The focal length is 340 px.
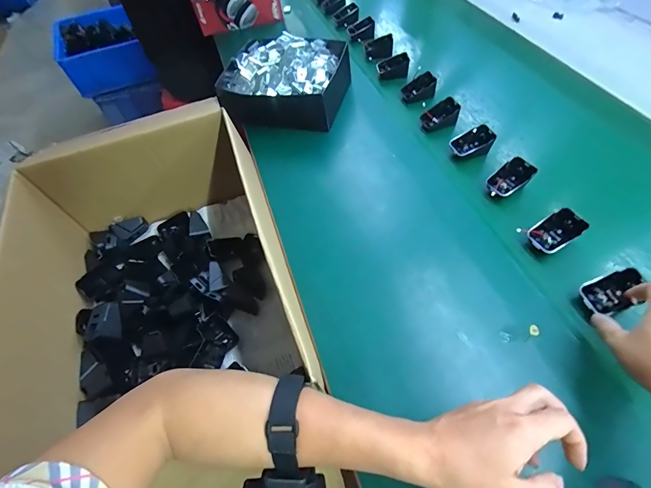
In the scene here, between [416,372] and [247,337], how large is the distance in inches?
12.43

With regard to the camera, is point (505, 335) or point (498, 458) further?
point (505, 335)

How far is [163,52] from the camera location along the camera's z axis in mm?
1445

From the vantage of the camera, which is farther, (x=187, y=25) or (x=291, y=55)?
(x=187, y=25)

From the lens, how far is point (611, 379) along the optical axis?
0.38 m

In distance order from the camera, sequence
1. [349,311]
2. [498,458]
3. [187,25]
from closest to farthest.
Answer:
[498,458]
[349,311]
[187,25]

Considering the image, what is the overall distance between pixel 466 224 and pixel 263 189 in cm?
34.3

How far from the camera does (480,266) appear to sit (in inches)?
19.15

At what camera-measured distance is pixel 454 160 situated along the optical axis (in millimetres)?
618

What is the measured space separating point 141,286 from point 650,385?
2.219ft

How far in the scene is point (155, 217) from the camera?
73.8 centimetres

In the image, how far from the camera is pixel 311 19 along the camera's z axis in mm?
1019

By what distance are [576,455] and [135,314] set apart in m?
0.61

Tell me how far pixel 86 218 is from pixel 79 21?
59.27 inches

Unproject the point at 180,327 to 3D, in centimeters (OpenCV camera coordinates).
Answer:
(-24.9, 14.4, 58.5)

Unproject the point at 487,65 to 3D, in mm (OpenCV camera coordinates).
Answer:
(595, -656, 1245)

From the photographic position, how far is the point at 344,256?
1.758 feet

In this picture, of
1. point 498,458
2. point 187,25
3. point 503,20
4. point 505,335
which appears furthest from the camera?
point 187,25

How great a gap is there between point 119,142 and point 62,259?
0.23 meters

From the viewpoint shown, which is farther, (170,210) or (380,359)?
(170,210)

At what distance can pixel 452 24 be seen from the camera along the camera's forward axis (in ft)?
4.03

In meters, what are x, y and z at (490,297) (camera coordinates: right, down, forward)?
(0.220, 0.072, 0.454)

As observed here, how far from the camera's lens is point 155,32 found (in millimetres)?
1368
